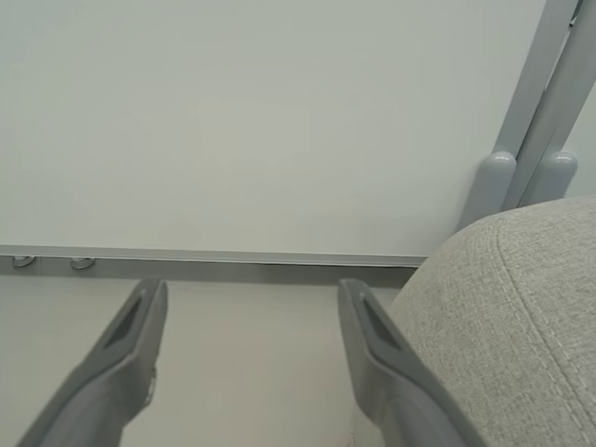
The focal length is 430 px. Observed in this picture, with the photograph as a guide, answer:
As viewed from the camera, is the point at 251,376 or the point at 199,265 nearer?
the point at 251,376

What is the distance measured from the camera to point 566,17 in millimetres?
444

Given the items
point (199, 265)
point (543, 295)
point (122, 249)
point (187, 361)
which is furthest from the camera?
point (199, 265)

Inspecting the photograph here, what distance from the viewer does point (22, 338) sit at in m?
0.53

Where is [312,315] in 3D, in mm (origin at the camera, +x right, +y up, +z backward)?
(20, -130, -604)

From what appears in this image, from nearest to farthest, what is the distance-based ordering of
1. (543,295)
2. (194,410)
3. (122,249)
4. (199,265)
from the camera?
(543,295)
(194,410)
(122,249)
(199,265)

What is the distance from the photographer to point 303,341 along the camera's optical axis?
0.57 m

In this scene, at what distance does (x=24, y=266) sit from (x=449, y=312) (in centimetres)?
66.6

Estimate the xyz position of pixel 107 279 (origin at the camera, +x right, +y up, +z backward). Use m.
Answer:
(-0.297, -0.087, -0.635)

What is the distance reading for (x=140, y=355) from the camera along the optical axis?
81 millimetres

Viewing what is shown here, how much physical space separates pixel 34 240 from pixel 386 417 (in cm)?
62.4

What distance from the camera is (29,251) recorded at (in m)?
0.58

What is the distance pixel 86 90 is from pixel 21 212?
0.21 m

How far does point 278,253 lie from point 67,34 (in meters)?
0.36

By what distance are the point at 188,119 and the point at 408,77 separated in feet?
0.77

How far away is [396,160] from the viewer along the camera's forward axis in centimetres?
51.9

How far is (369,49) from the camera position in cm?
44.5

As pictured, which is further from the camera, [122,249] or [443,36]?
[122,249]

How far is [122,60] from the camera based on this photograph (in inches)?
17.06

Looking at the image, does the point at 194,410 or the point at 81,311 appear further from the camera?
the point at 81,311

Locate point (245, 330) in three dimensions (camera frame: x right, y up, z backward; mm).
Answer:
(-70, -147, -574)

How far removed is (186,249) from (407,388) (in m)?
0.54

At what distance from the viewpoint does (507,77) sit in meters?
0.47
